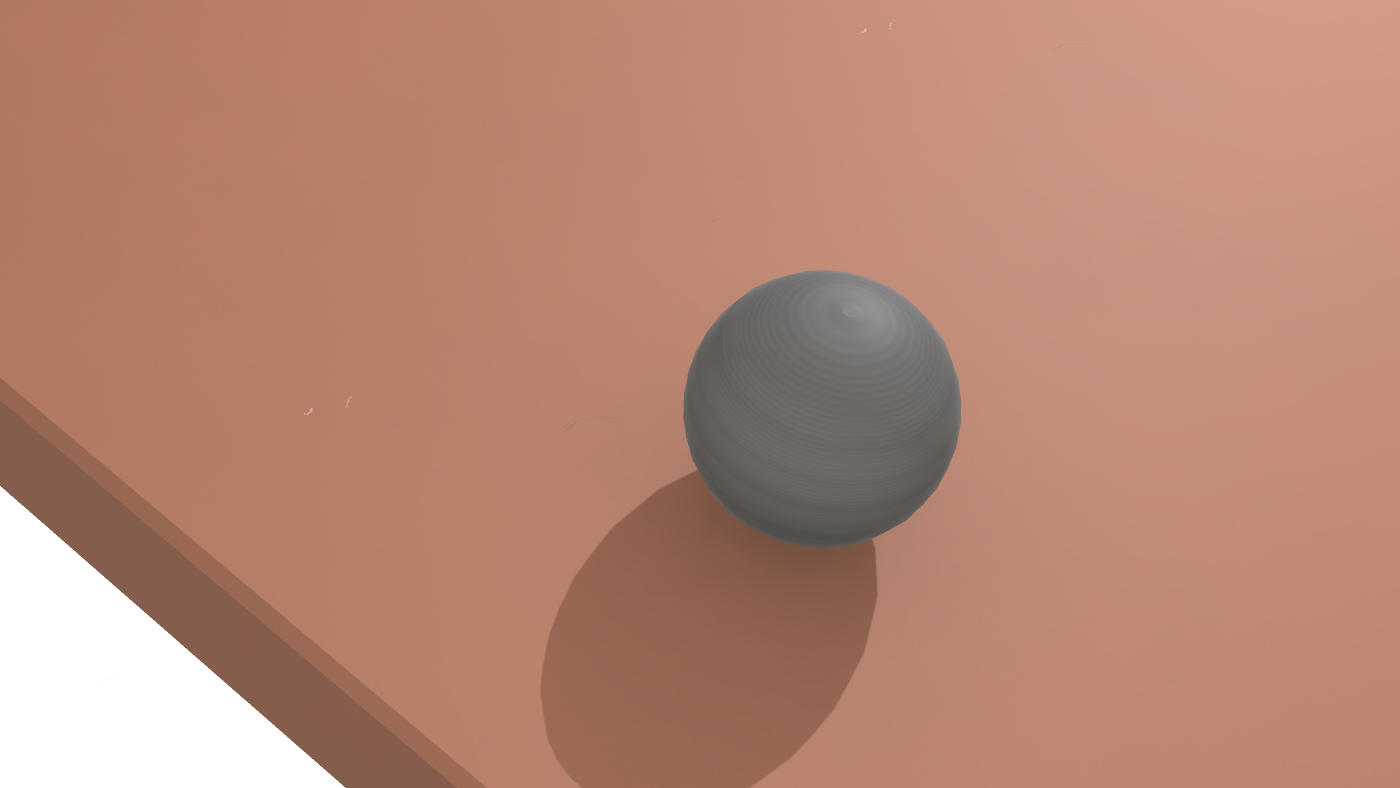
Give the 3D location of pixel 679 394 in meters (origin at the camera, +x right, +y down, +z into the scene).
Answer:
(-0.003, 0.000, 0.317)

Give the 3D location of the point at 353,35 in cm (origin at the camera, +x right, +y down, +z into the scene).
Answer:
(-6.8, -7.1, 36.9)

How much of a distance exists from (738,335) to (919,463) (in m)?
0.033

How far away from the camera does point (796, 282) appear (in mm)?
281

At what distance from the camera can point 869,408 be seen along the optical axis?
270mm

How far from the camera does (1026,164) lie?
37.3 cm

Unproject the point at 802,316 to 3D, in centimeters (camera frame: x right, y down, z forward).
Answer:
(1.5, -1.1, 27.4)

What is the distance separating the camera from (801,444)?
0.885ft

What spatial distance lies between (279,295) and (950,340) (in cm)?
11.8

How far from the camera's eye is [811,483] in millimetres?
272

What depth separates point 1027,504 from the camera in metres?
0.312

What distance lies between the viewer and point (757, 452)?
273 mm

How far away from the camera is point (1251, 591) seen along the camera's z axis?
1.006 ft

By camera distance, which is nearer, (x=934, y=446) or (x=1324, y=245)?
(x=934, y=446)

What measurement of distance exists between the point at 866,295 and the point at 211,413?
10.6 centimetres

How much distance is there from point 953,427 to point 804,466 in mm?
26

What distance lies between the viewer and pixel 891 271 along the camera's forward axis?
346mm

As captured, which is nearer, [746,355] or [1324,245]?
[746,355]

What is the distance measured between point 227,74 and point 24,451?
90 millimetres

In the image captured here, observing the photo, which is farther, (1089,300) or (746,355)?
(1089,300)

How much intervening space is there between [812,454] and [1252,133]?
16.9cm
